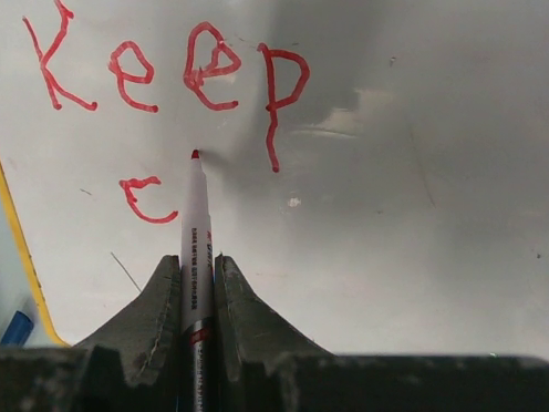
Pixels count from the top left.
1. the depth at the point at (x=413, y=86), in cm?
16.7 centimeters
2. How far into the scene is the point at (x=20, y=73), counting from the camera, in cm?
17.3 centimeters
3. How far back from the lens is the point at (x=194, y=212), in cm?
14.7 centimeters
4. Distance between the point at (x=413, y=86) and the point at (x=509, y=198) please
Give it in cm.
5.7 centimeters
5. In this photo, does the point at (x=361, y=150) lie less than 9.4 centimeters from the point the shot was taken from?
No
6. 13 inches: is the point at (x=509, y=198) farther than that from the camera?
No
